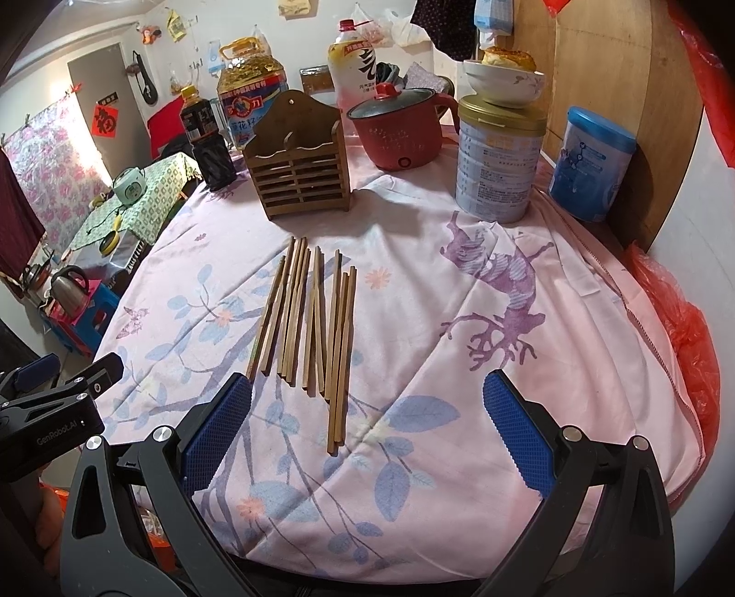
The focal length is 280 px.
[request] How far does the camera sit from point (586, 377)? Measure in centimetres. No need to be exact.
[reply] Roughly 22 centimetres.
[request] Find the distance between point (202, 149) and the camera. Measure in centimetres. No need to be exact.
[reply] Roughly 49 centimetres.
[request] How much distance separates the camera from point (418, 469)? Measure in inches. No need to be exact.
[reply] Roughly 8 inches.
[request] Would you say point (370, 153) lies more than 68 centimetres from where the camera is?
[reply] No.
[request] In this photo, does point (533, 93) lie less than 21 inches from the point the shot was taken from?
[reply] Yes.
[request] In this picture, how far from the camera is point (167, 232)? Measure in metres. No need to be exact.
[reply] Roughly 0.48 metres.
